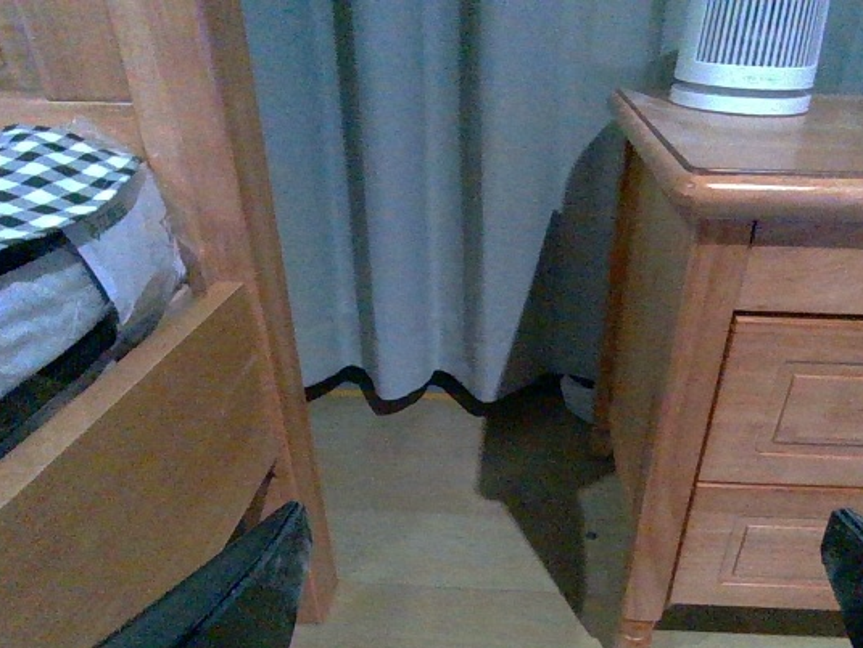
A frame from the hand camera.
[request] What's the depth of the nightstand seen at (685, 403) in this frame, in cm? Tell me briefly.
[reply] I'd estimate 46.2 cm.
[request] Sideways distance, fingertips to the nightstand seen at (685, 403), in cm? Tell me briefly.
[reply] That's 12.0 cm right.
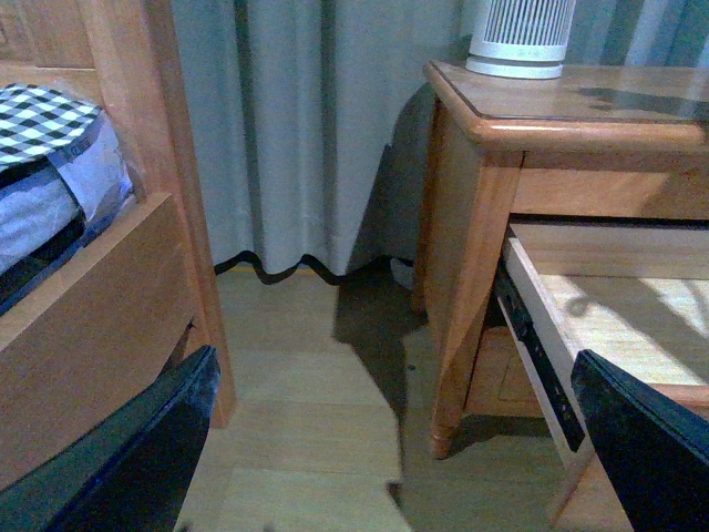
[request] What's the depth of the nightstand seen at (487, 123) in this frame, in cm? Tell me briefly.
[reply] I'd estimate 37.6 cm.
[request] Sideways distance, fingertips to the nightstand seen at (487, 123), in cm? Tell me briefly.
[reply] That's 10.6 cm right.
